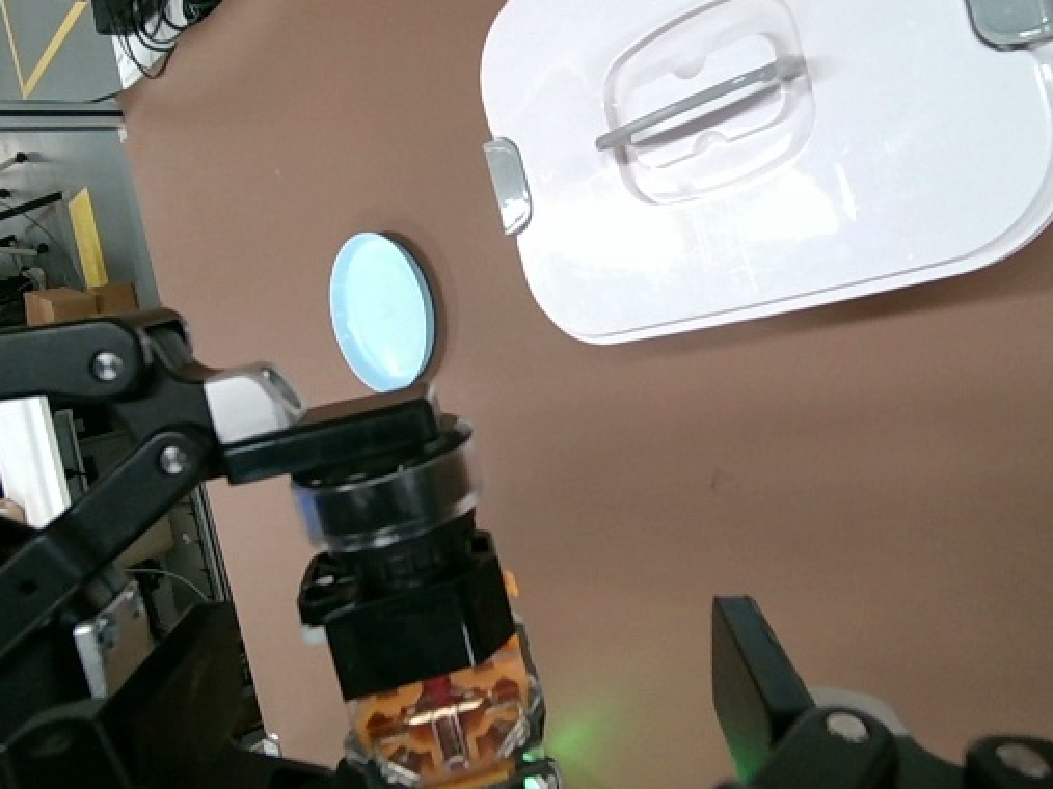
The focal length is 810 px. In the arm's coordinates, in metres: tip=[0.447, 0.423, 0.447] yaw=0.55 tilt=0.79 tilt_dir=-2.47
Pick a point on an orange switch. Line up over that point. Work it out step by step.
Orange switch: pixel (414, 619)
Spot straight below the gripper: (1038, 306)
Offset right in the picture ≈ 0.020 m (measured in the arm's xy plane; from this camera angle, the point appears left of the landing spot)
Offset up in the picture ≈ 0.021 m (measured in the arm's xy plane; from this camera angle, the point appears below the landing spot)
Picture right, in the arm's axes = (cos(yaw), sin(yaw)) = (cos(0.55), sin(0.55)) = (0.853, 0.523)
Picture up, in the arm's axes = (-sin(yaw), cos(yaw)) = (-0.523, 0.853)
Move = offset right × picture right + offset up × picture up = 0.020 × (0.853, 0.523) + 0.021 × (-0.523, 0.853) = (0.006, 0.028) m
Goal = tip + move = (0.447, 0.423) + (0.006, 0.028) = (0.453, 0.451) m
Length of the move = √(0.006² + 0.028²) = 0.029 m
Lined up before moving (within 0.02 m)? 0.029 ≥ 0.02, so no
